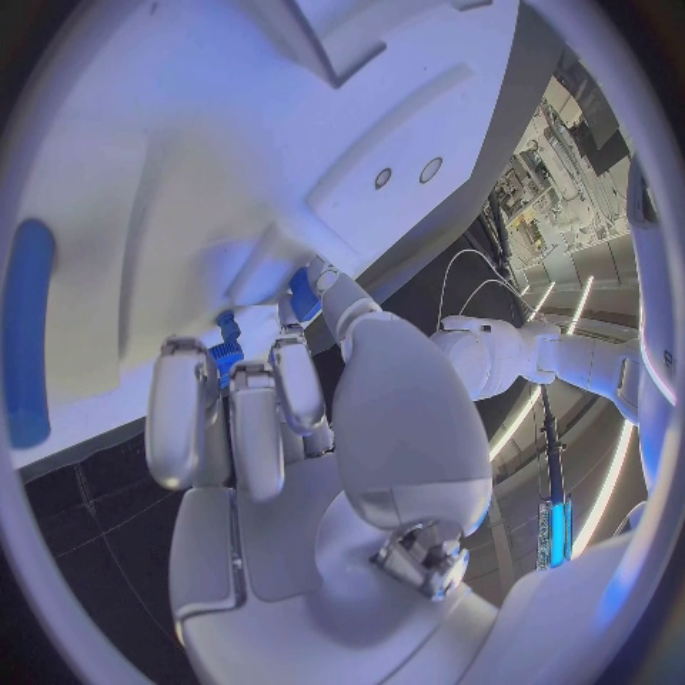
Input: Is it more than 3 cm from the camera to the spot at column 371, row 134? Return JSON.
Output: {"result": true}
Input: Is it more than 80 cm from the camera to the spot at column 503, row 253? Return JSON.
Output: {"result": false}
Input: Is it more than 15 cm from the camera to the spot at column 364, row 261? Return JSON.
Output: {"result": true}
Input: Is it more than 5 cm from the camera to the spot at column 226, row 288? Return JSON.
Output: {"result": true}
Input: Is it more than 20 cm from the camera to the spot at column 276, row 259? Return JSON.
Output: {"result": false}
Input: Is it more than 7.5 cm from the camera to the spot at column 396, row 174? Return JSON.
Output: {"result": true}
